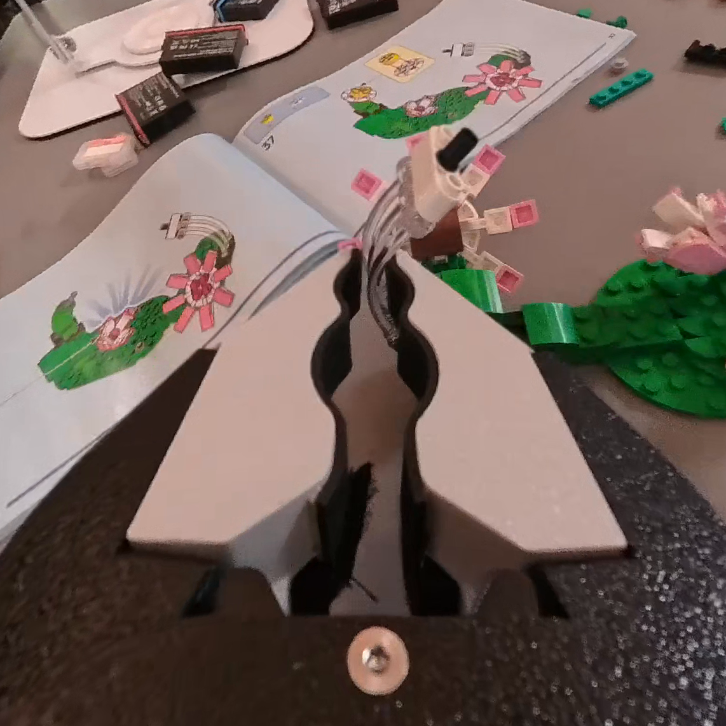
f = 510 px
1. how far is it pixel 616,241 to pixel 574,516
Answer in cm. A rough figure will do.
16 centimeters
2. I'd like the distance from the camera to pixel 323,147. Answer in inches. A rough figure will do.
10 inches
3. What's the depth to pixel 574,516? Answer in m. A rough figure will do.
0.07 meters
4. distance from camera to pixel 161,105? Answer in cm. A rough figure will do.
31 centimeters
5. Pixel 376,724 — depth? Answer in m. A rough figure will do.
0.05 meters
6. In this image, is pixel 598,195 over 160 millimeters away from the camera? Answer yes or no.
Yes
